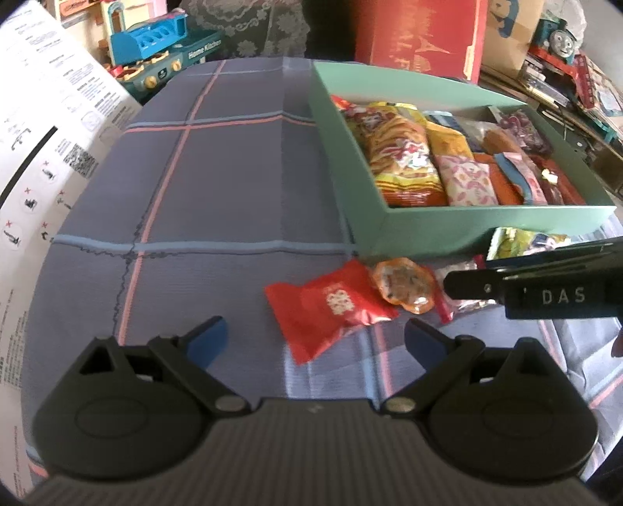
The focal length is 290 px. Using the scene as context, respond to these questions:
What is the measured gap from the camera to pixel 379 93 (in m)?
0.32

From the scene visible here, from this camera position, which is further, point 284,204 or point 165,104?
point 165,104

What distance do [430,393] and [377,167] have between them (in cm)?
16.5

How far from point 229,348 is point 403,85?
353 mm

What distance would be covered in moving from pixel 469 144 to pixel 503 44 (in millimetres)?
681

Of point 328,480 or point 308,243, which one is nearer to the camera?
point 328,480

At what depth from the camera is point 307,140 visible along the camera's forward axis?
27.4cm

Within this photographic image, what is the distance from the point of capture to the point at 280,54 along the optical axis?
2.700 feet

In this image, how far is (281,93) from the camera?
0.33 m

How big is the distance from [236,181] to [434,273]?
0.17 metres

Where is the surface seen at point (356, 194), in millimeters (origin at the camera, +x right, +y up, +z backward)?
(29, 39, -195)

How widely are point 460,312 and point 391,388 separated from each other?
0.250ft

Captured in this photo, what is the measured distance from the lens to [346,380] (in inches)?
6.01

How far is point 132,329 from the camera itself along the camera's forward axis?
0.15 metres

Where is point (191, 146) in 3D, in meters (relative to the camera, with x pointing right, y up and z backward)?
(-0.124, 0.104, -0.260)

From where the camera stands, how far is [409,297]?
0.17m

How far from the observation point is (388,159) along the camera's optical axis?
7.64 inches

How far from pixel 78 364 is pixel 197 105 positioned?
337 millimetres

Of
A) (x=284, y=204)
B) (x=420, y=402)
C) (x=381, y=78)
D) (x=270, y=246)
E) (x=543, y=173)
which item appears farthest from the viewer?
(x=381, y=78)

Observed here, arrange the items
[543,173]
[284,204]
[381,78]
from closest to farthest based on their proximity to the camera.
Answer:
[284,204] < [543,173] < [381,78]

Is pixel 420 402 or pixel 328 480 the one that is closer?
pixel 328 480

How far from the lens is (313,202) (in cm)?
22.6

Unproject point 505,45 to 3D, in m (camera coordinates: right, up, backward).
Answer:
(0.576, 0.616, -0.560)
